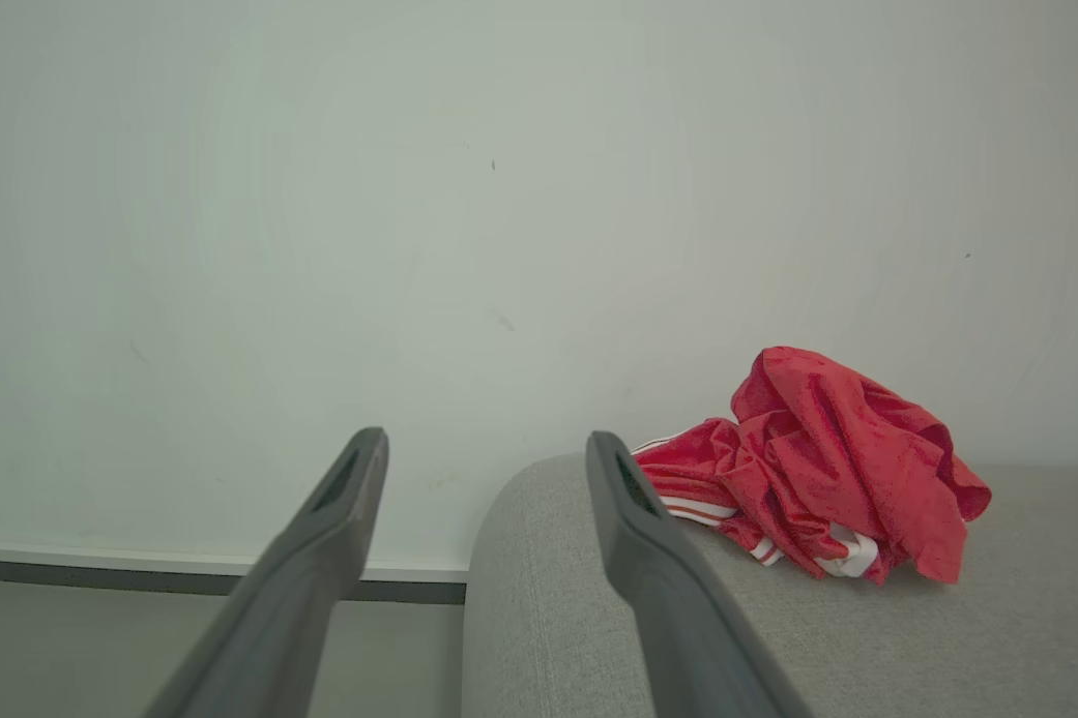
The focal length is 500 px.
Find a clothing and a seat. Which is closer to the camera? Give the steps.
Clothing: at (817, 466), depth: about 29.6 cm
Seat: at (869, 641), depth: about 26.5 cm
Comparison: 26.5 < 29.6
Answer: seat
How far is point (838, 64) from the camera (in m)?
0.479
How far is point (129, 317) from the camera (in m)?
0.574
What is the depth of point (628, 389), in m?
0.620
